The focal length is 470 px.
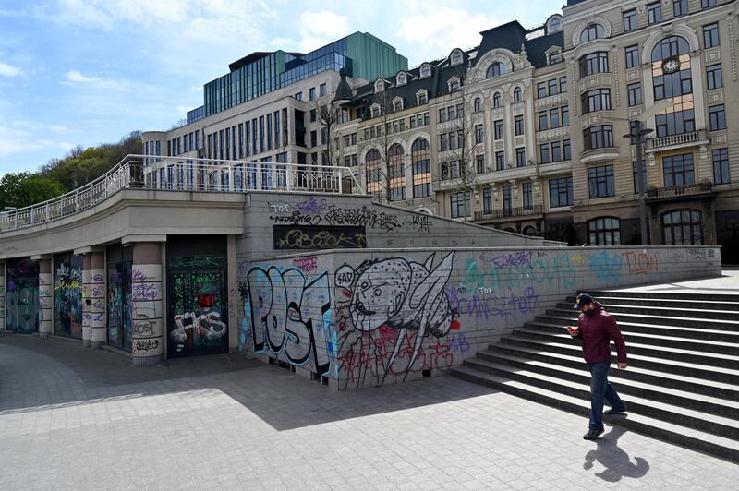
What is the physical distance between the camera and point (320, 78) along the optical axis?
64.1m

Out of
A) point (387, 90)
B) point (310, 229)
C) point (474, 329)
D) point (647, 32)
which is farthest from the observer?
point (387, 90)

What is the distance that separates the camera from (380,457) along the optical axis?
20.1 ft

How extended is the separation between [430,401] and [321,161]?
54336 mm

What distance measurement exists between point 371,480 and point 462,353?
220 inches

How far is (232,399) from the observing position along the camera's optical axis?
30.6ft

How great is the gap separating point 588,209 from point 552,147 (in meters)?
7.05

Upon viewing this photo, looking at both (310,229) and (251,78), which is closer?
(310,229)

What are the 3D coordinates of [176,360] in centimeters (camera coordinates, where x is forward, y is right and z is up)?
(1363, -559, -334)

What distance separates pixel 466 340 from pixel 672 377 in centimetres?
417

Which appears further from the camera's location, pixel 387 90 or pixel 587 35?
pixel 387 90

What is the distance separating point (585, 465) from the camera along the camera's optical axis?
5.66 meters

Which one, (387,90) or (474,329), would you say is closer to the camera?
(474,329)

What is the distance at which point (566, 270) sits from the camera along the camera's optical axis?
12.2 m

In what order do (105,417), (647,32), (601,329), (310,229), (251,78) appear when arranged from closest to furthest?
1. (601,329)
2. (105,417)
3. (310,229)
4. (647,32)
5. (251,78)

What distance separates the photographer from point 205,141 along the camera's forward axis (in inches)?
2862

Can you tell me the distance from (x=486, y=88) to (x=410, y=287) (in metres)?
41.4

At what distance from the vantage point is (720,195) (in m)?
33.6

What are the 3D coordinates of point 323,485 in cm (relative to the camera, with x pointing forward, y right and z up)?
(539, -52, -275)

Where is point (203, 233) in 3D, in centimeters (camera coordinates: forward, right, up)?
(1384, -488, 37)

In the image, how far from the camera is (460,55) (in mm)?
51969

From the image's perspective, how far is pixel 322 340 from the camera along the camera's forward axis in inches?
394

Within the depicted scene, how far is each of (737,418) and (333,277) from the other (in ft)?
22.1
